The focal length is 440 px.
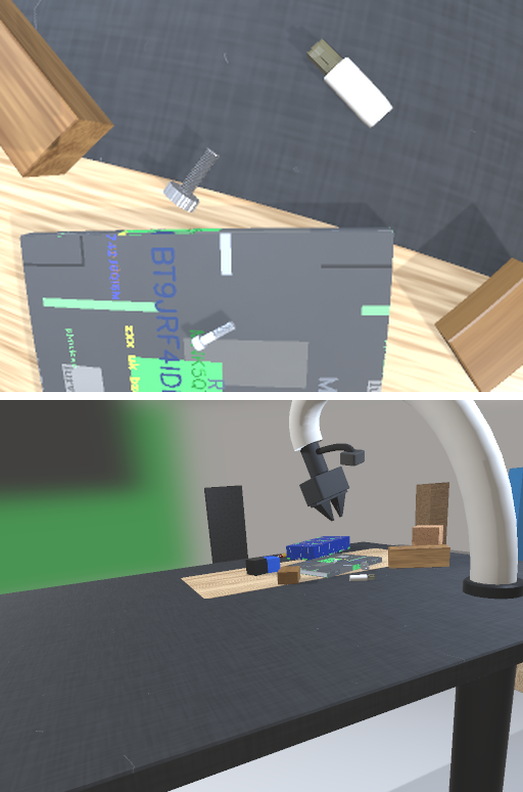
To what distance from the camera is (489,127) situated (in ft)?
0.73

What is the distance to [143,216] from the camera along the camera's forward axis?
24.0 cm

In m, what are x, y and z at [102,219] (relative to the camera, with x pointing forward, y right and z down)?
(0.242, -0.091, 0.012)

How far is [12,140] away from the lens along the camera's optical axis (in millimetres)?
196

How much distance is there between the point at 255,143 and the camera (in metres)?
0.23

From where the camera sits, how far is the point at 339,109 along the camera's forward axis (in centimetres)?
22.8

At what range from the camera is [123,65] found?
23.5 cm

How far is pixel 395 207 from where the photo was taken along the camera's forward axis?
229 millimetres

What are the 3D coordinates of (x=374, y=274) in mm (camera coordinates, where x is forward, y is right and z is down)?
(219, 59, 39)

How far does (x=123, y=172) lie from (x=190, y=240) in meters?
0.06

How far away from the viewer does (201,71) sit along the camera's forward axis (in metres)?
0.23

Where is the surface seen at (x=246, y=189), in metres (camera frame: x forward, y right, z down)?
(0.235, -0.008, -0.004)

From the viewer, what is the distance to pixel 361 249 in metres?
0.22
